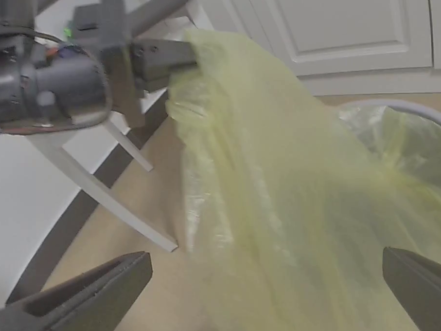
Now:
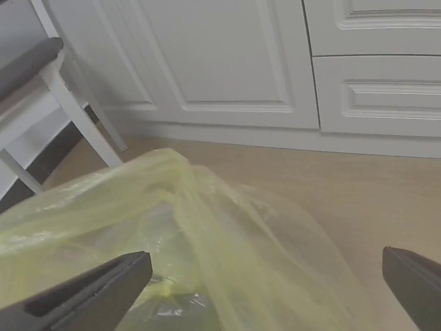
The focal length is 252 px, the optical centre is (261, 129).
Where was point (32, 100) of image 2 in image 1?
[177, 32]
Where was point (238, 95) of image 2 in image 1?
[354, 38]
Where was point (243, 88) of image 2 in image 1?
[360, 31]
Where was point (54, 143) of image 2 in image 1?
[147, 115]
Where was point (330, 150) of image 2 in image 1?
[439, 90]
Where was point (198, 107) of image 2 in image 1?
[309, 58]
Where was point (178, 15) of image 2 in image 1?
out of view
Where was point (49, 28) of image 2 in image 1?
out of view
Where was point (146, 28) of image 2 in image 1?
out of view
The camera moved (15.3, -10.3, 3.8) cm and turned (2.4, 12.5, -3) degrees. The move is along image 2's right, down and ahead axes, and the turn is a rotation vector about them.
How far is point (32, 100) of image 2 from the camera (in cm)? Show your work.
In image 1: (177, 32)
Lens distortion: too large to triangulate
Depth by eye ≈ 30.8 cm
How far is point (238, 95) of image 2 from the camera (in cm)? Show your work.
In image 1: (354, 38)
Lens distortion: too large to triangulate
Depth by eye ≈ 55.6 cm
